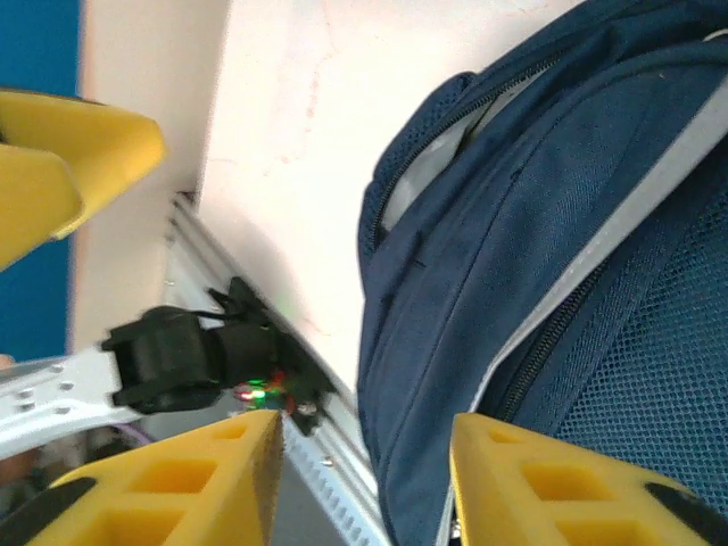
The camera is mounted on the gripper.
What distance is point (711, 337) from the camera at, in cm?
Estimated at 13.8 centimeters.
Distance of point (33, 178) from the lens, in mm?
Somewhere near 96 millimeters.
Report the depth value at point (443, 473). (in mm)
That's 186 millimeters.
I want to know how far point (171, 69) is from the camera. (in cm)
Close to 55.6 centimeters.
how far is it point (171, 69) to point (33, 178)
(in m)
Roughly 0.541 meters in a straight line.
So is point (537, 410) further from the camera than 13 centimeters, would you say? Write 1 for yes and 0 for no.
1
